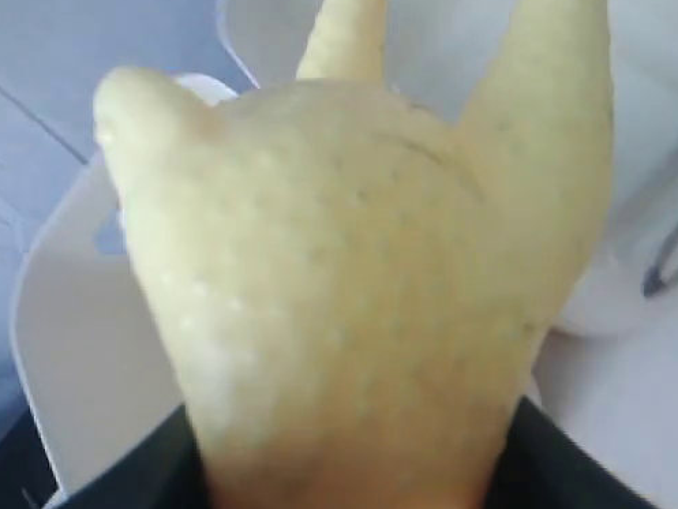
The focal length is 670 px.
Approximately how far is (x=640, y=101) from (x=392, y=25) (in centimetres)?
15.8

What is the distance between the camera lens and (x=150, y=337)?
1.380ft

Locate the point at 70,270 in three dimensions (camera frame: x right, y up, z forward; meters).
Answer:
(-0.152, -0.009, 0.387)

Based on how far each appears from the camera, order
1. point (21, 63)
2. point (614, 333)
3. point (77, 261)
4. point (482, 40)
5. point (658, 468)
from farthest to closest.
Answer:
point (21, 63) → point (482, 40) → point (77, 261) → point (614, 333) → point (658, 468)

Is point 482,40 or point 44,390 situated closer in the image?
point 44,390

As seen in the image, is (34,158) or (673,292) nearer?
(673,292)

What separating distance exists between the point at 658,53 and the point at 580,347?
0.546 feet

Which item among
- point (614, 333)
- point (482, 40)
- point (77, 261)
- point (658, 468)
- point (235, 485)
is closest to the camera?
point (235, 485)

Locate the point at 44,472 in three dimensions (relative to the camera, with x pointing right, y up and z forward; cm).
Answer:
(-35.6, -26.4, 83.2)

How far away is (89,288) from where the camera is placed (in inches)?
15.59

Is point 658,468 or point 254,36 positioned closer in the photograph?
point 658,468

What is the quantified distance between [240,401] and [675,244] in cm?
24.2

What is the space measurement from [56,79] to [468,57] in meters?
0.288

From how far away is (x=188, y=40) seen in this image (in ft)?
1.709

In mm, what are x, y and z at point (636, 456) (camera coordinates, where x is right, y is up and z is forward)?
(138, -93, 312)

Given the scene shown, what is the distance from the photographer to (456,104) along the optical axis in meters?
0.423

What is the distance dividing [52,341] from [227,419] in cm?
32.1

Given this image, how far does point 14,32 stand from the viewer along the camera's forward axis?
17.60 inches

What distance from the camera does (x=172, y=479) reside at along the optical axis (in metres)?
0.083

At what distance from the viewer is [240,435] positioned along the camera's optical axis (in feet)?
0.258

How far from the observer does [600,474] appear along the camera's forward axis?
0.085 m

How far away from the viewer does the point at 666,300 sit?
0.317 metres

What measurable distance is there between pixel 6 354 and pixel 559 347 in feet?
1.683
